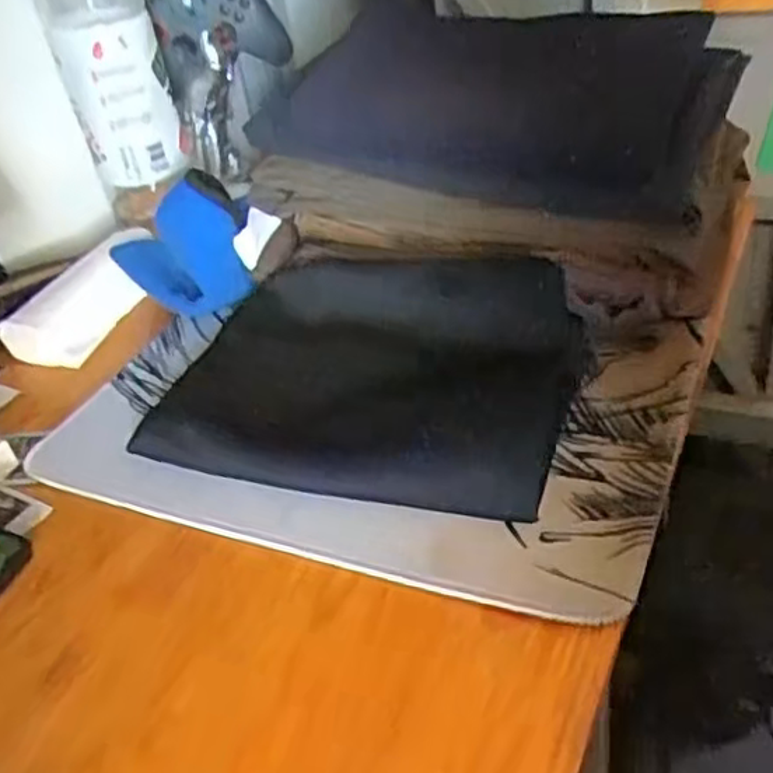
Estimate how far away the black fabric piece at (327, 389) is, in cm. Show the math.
Opposite edges: (142, 417), (547, 475)
Actual size ~ 28.8 cm
Apparent size = sqrt((547 - 142)**2 + (475 - 417)**2) = 409 px
Focal length ~ 850 px
Distance from the camera = focal length * actual size / apparent size = 850 * 28.8 / 409 = 59.9 cm
